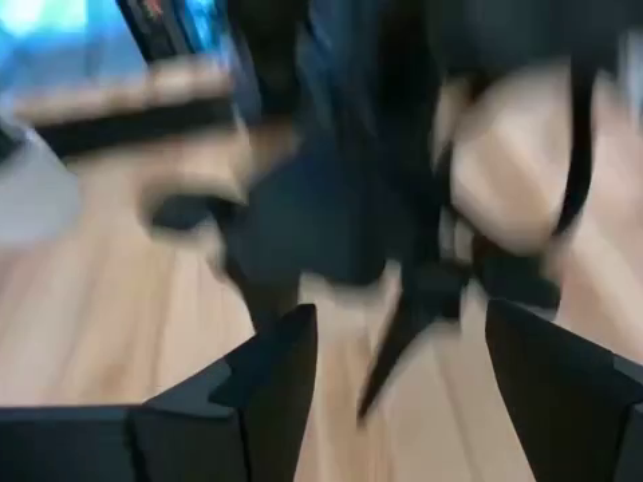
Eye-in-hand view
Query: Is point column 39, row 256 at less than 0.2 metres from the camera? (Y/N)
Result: N
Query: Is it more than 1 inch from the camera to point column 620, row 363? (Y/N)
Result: Y
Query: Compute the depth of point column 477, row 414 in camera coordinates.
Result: Approximately 257 millimetres.
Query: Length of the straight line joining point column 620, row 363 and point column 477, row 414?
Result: I'd say 214 millimetres.
